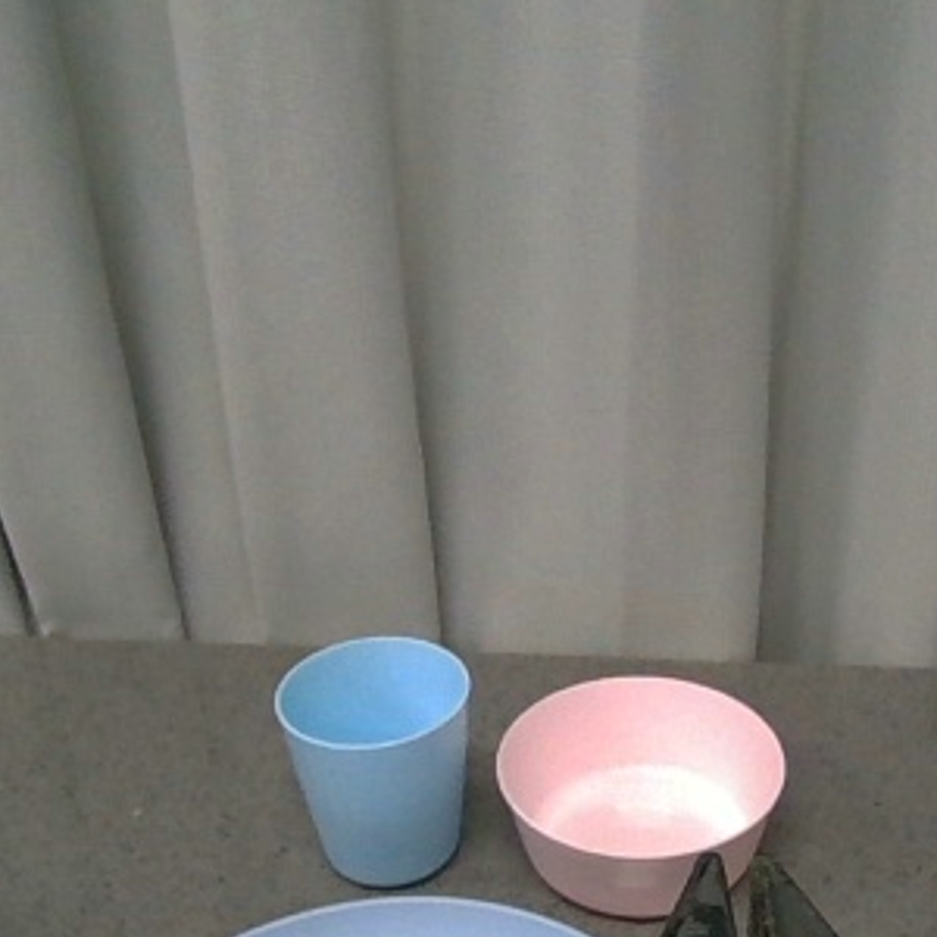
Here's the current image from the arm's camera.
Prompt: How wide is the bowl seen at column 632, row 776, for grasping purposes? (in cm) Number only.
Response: 11.4

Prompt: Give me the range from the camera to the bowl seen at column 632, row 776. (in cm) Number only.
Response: 57.3

